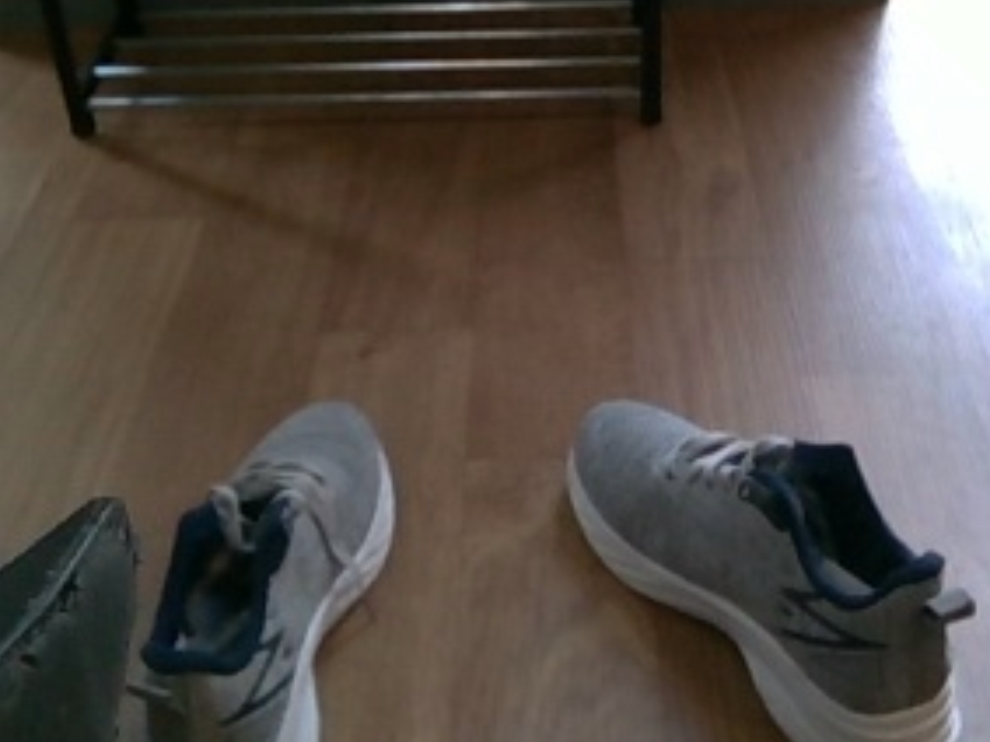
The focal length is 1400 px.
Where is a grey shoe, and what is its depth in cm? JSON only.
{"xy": [760, 537], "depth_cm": 65.1}
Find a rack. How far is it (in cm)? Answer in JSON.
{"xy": [467, 47], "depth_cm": 132.3}
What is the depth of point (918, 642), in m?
0.614
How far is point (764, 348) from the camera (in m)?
0.916
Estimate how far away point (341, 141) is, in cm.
116.1
